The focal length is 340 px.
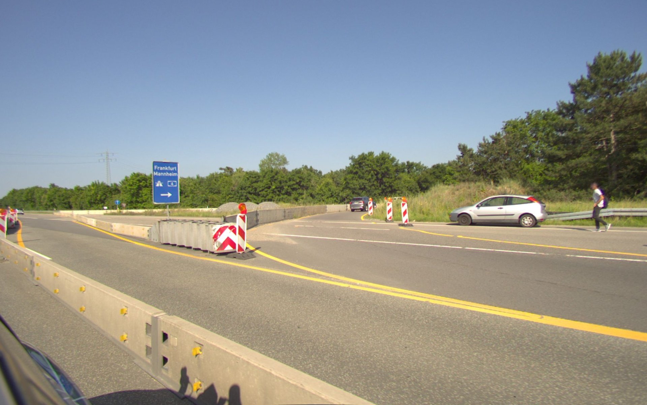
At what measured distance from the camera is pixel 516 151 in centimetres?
4394

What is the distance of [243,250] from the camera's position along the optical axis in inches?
375

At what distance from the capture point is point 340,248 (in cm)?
1009

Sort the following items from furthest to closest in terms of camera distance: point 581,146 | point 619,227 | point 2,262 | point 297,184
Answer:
point 297,184 → point 581,146 → point 619,227 → point 2,262

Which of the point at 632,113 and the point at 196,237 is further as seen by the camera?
the point at 632,113

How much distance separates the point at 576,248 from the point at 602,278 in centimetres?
331

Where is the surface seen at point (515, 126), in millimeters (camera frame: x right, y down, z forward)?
(24651, -9097, 42170)

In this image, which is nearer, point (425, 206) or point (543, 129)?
point (425, 206)

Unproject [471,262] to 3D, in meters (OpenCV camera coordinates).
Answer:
(3.38, 1.31, 7.40)

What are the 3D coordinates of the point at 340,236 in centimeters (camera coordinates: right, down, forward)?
(87, 131, 1310)

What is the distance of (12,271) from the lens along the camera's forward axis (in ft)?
26.5

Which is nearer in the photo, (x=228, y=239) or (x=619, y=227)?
(x=228, y=239)

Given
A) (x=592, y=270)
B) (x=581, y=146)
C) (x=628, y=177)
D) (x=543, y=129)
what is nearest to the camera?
(x=592, y=270)

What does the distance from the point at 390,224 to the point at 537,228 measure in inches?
275

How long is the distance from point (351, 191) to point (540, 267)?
195ft

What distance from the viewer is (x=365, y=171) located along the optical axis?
7403 cm

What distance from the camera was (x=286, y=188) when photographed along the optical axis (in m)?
66.3

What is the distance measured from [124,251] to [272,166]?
2414 inches

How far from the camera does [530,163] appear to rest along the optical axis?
1526 inches

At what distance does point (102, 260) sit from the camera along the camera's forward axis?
961 centimetres

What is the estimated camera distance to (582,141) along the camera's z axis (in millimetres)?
27946

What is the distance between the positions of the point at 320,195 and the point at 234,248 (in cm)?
5915

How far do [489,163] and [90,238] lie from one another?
4037cm
